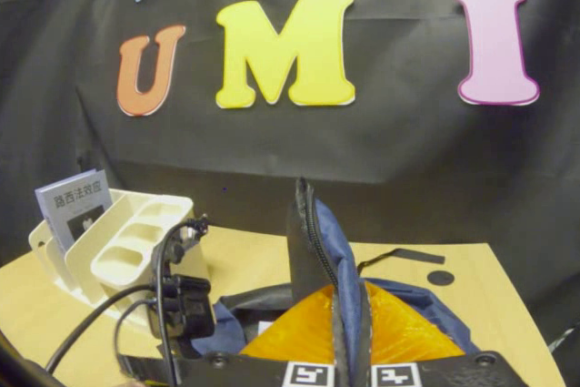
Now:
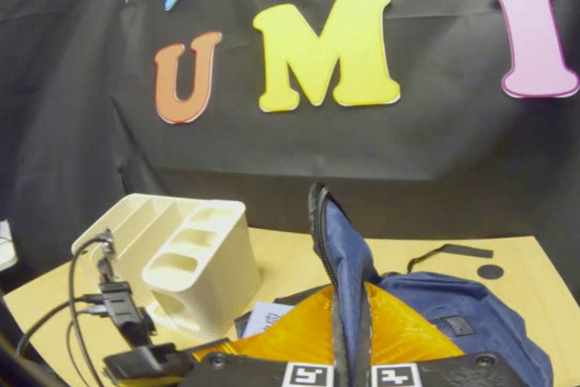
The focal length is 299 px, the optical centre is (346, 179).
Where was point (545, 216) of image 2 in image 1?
[499, 223]
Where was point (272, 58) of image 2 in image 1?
[231, 54]
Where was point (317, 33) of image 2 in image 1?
[278, 30]
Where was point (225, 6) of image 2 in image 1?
[192, 0]
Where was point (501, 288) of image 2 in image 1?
[450, 295]
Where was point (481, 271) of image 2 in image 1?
[431, 277]
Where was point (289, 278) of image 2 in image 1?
[237, 276]
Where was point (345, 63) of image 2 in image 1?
[302, 62]
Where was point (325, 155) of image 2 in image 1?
[277, 154]
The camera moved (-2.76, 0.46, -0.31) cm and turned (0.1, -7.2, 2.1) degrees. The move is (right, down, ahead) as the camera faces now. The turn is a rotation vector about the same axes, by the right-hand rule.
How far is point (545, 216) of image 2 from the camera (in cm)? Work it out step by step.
In image 1: (499, 223)
Lens distortion: too large to triangulate
Depth ~ 56.9 cm
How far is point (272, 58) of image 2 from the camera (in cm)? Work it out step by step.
In image 1: (231, 54)
Lens distortion: too large to triangulate
Depth ~ 68.6 cm
